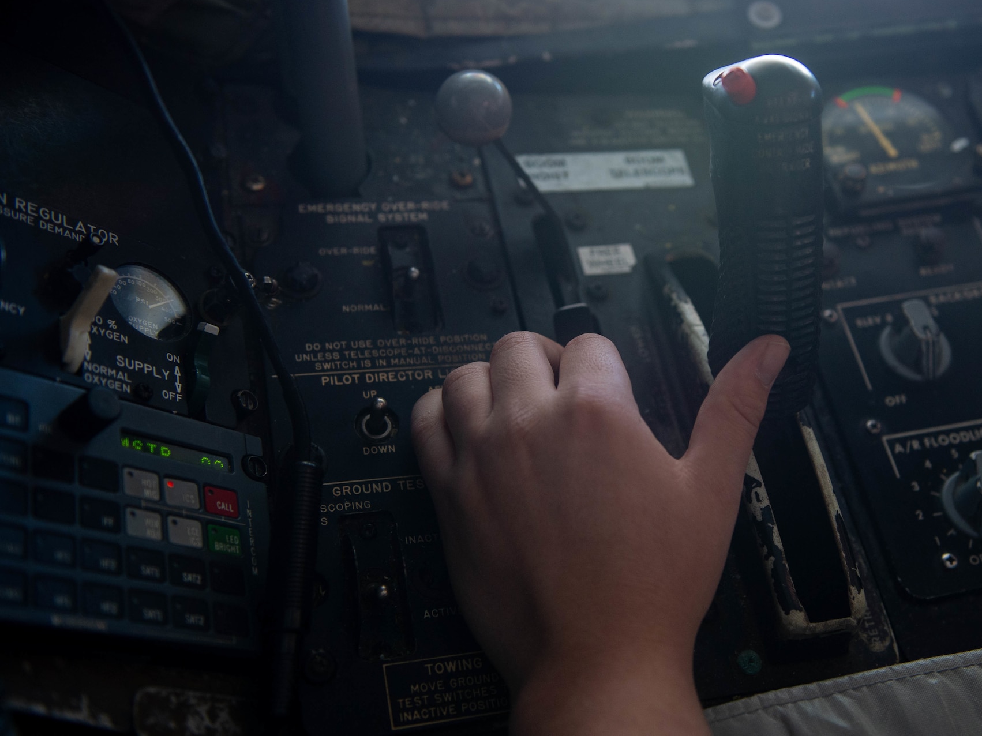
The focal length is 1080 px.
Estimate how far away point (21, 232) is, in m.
0.259
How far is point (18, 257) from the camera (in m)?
0.254
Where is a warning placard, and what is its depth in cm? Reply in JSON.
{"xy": [609, 172], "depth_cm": 38.4}
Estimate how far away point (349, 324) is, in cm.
32.0
